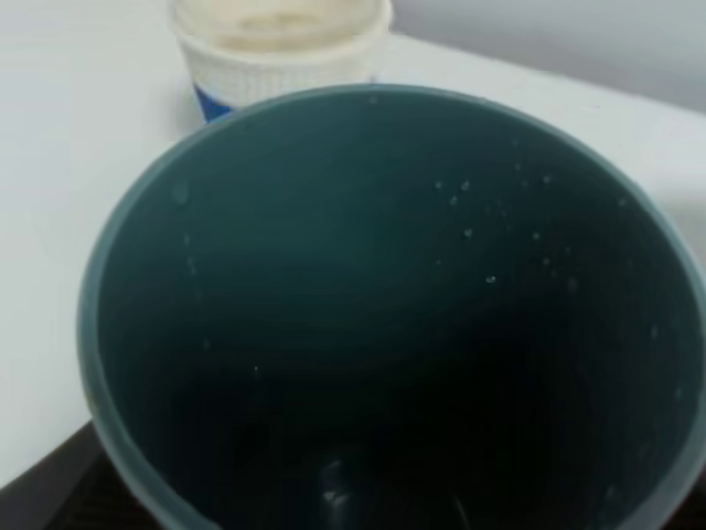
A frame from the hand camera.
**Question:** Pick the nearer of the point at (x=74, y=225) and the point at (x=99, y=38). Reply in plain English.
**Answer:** Between the point at (x=74, y=225) and the point at (x=99, y=38), the one more in the foreground is the point at (x=74, y=225).

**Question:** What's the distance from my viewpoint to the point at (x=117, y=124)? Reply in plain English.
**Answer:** The depth of the point at (x=117, y=124) is 31.4 centimeters.

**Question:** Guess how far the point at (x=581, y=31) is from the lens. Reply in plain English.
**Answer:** Relative to the camera, the point at (x=581, y=31) sits at a depth of 35.9 centimeters.

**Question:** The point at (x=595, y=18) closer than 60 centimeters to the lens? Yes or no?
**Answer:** yes

